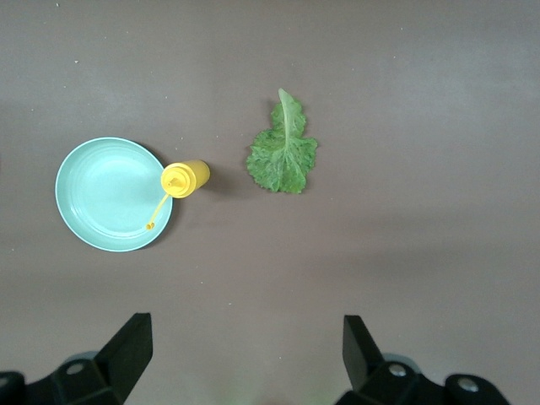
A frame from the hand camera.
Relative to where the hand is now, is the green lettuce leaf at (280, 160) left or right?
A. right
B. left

A

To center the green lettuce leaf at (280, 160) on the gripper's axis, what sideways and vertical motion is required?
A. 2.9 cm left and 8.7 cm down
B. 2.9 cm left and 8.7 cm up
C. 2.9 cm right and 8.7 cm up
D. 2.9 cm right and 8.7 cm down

C

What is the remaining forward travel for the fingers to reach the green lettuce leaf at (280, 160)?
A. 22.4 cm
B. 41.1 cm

B

